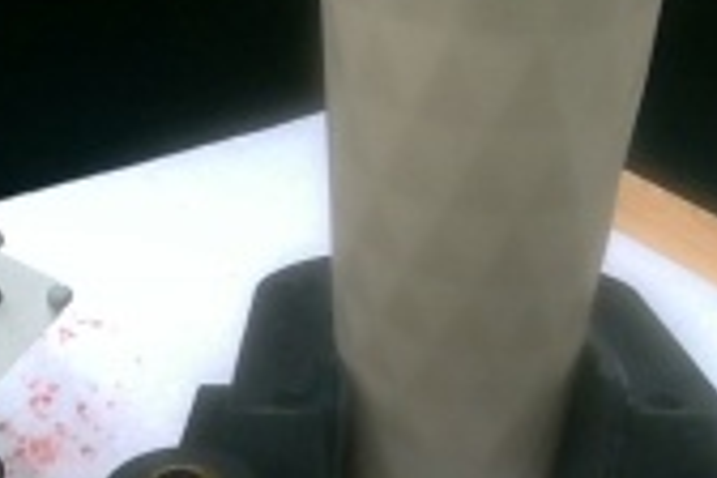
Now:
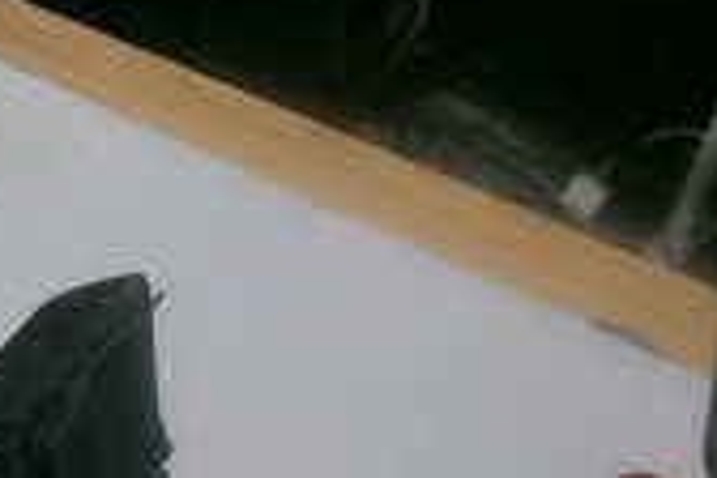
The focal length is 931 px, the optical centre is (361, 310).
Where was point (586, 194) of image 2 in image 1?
out of view
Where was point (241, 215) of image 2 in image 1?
out of view
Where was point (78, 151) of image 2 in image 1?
[696, 329]
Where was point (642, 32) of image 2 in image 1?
out of view
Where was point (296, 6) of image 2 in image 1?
[708, 122]
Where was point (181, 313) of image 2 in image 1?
out of view
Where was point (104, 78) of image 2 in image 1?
[676, 239]
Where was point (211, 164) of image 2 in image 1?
out of view
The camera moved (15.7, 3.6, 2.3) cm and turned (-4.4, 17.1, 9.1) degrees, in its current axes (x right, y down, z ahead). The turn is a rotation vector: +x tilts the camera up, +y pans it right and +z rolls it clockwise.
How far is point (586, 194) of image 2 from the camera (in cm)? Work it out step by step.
In image 1: out of view, so can't triangulate
Estimated depth ~ 176.2 cm
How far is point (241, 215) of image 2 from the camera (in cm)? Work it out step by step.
In image 1: out of view, so can't triangulate
Estimated depth ~ 42.3 cm
